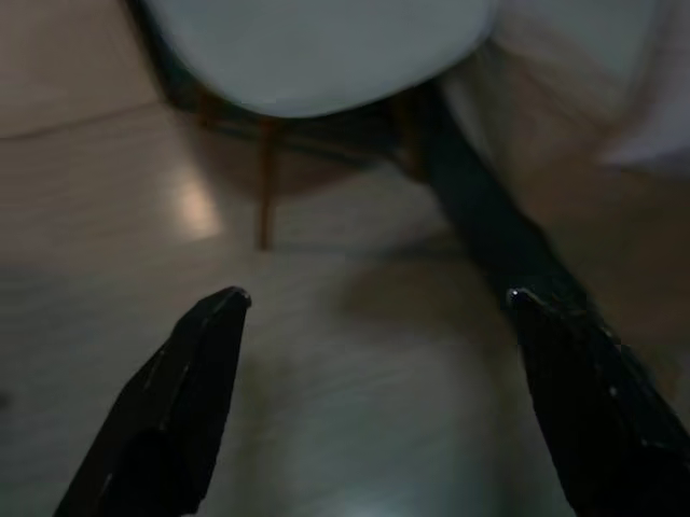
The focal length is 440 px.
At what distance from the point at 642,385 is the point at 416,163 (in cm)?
82.3

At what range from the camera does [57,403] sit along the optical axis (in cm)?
80.7

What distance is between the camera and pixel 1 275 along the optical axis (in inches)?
34.34

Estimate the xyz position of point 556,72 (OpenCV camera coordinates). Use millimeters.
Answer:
(234, -209, 493)

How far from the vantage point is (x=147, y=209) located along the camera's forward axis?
0.960 m

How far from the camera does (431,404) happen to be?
81.3 centimetres

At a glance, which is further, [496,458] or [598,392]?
[496,458]

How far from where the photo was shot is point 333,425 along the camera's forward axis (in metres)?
0.793

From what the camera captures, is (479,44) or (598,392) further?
(479,44)

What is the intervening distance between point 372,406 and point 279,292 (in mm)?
278

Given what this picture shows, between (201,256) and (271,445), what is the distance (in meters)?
0.388

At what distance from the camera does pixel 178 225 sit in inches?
36.84

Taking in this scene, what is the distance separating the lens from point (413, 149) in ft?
2.745

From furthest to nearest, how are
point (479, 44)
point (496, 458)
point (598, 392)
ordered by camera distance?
point (496, 458) → point (479, 44) → point (598, 392)

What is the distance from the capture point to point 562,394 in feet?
0.277

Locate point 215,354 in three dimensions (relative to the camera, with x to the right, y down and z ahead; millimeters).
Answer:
(-25, 18, 83)

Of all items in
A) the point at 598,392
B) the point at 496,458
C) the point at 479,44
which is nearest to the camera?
the point at 598,392

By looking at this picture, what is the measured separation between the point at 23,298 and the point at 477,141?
0.891 metres

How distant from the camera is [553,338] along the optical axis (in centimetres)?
8.7

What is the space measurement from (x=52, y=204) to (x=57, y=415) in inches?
17.86

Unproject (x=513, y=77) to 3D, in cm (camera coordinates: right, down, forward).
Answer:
(20.3, -22.3, 53.9)

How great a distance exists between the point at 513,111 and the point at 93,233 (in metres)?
0.849

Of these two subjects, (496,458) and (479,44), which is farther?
(496,458)
